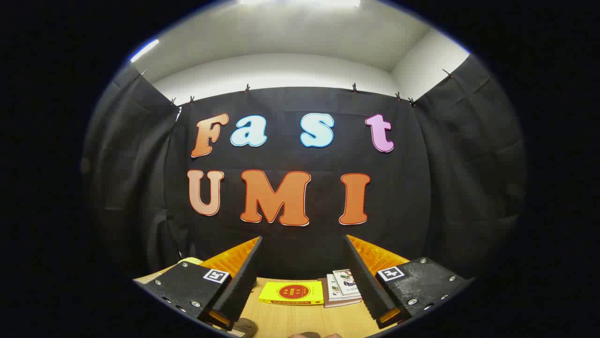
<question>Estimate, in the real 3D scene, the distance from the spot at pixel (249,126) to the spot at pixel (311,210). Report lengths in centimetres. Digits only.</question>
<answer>73.7</answer>
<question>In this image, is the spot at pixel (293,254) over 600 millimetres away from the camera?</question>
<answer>Yep.</answer>
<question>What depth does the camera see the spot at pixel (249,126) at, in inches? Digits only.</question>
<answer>37.3</answer>
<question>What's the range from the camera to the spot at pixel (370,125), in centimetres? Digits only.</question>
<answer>94.7</answer>
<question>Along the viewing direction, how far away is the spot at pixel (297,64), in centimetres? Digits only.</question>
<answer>131.3</answer>
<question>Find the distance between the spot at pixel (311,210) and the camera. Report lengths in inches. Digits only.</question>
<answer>31.7</answer>
